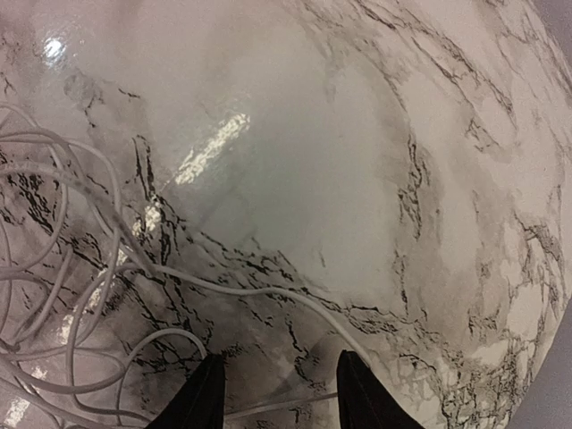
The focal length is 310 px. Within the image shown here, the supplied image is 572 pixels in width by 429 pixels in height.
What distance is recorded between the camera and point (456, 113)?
5.02 inches

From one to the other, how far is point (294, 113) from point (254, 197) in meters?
0.03

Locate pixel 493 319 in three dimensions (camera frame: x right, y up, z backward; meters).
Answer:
(0.121, -0.060, -0.137)

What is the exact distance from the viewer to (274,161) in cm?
10.2

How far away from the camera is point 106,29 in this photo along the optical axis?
0.277ft

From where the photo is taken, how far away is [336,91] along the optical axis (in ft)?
0.36

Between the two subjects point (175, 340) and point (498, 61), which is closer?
point (175, 340)

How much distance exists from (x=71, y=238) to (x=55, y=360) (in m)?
0.04

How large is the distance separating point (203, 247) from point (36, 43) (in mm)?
99

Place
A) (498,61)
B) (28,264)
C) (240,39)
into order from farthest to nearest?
(498,61) → (240,39) → (28,264)

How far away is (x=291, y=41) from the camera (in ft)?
0.34

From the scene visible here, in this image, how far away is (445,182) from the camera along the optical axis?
0.12 metres

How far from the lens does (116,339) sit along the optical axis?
0.281 ft

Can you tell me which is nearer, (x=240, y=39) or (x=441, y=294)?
(x=240, y=39)

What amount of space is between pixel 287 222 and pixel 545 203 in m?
0.19

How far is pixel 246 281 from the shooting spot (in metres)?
0.10

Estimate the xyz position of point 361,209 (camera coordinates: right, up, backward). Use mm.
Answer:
(30, 1, -111)

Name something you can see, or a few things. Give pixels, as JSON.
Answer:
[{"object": "white cable", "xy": [223, 288]}]
